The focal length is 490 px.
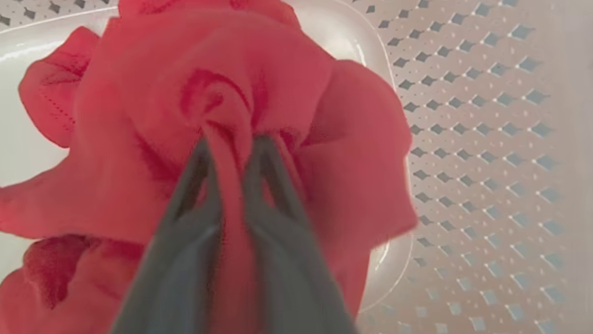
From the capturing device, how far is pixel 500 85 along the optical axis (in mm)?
237

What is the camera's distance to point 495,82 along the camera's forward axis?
239mm

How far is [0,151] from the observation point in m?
0.239

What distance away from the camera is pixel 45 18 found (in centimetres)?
22.5

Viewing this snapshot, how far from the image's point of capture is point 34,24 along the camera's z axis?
227 mm

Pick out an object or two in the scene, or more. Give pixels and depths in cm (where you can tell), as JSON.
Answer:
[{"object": "soft red clothes", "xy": [149, 91]}, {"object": "basket", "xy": [506, 71], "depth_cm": 23.2}]

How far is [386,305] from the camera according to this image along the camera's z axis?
0.975ft

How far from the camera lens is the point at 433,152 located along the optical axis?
285mm
